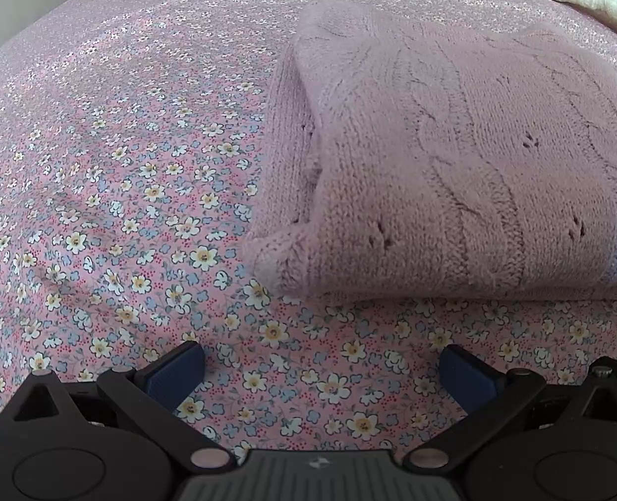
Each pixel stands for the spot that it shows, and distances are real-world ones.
How far is the spot at 178,262 located from the spot at 344,260? Roughly is fine.
3 inches
Need depth of the spot at 206,456 from the camera. Roughly is fine.
2 inches
I need to know: is the spot at 344,260 over 1.9 inches from the camera? Return a boolean.
true
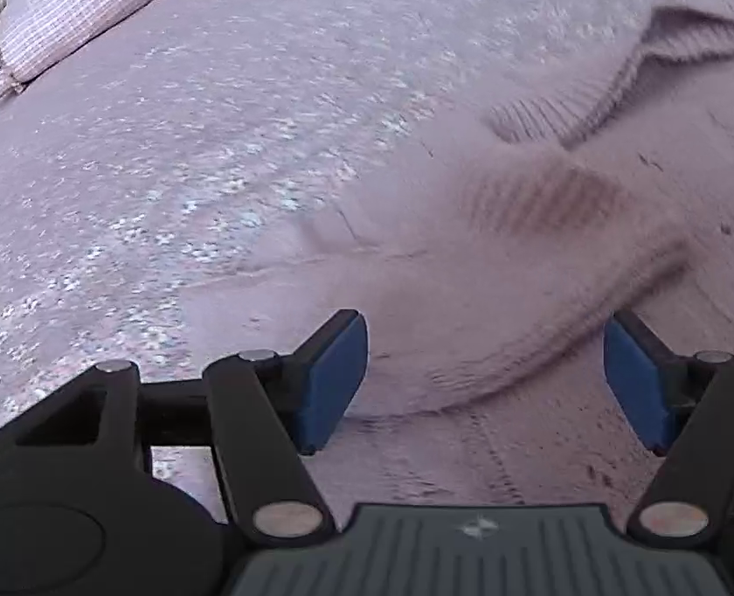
How far is the spot at 103,262 located from the spot at 675,72? Roughly is fine.
13 inches
Need depth of the spot at 424,571 from the camera. Roughly is fine.
2 inches
I need to know: is the spot at 129,23 over 76 inches from the camera? Return a boolean.
false
